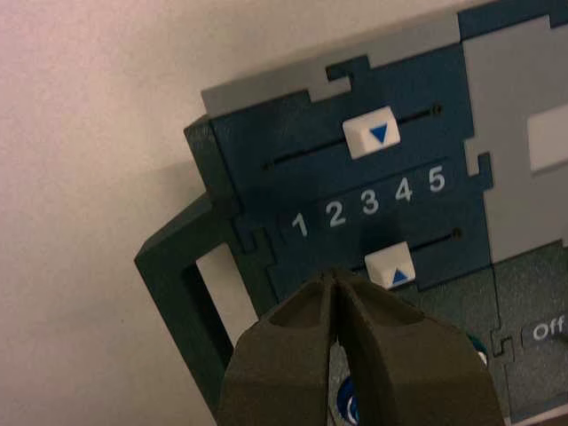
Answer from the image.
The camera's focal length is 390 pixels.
**Okay, point (540, 389) versus the bottom slider at (390, 264): which one's closer to the camera? Answer in a sentence.**
The bottom slider at (390, 264) is nearer.

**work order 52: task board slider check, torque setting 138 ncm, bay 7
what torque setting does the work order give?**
138 ncm

**Measure how far point (170, 350) and point (148, 91) are from each other. Roughly is fine. Answer in a sentence.**
I get 17 cm.

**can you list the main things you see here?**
a dark blue and grey panel with a handle, two white sliders with blue arrows, printed numbers, an off label and the dark gripper fingers.

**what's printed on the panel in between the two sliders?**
the numbers 1 to 5

**What is the distance between the camera and point (170, 350)? Roughly is fine. Tell me briefly.**
Approximately 27 cm.

**How far does point (275, 363) lie from the point of view of this shot? Roughly is fine. Tell me briefly.**
Around 7 cm.

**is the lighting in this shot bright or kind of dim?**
kind of dim

